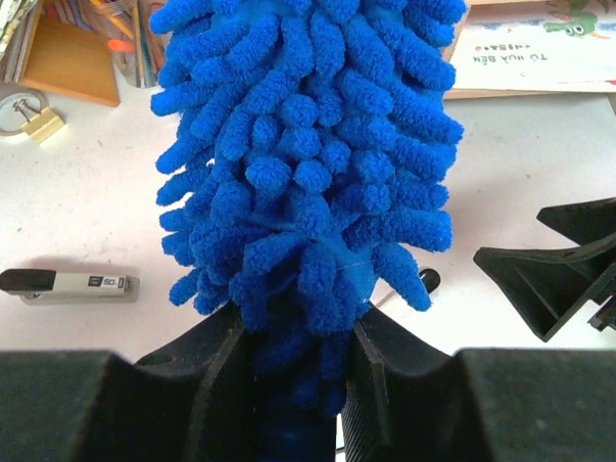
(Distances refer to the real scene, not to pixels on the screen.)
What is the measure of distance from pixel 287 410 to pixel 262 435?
1.2 centimetres

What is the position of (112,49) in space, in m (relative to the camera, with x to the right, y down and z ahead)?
(-0.293, -0.272, 0.598)

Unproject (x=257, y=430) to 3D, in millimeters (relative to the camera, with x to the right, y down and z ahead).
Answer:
(-14, 56, 112)

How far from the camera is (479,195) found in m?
0.559

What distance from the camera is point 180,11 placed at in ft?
0.347

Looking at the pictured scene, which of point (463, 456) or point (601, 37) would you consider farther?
point (601, 37)

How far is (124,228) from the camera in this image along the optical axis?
55.0cm

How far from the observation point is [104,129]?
2.031 ft

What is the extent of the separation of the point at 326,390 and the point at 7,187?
26.00 inches

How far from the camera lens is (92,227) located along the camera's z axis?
0.552 m

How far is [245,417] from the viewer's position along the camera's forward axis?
0.295 ft

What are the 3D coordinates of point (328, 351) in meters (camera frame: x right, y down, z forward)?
(0.005, 0.031, 0.104)

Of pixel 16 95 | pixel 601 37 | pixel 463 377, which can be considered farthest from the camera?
pixel 16 95

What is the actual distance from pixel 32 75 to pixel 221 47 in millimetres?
594

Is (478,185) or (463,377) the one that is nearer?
(463,377)

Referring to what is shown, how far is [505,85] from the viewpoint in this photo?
466 millimetres

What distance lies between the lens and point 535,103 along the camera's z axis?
621mm

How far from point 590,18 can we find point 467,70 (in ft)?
0.573

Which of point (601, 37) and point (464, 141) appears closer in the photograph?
point (601, 37)

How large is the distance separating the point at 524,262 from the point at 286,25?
0.255 meters

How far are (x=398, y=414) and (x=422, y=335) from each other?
45.9 cm

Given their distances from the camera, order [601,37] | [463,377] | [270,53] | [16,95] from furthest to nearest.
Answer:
[16,95] → [601,37] → [270,53] → [463,377]

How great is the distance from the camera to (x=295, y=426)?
4.26 inches
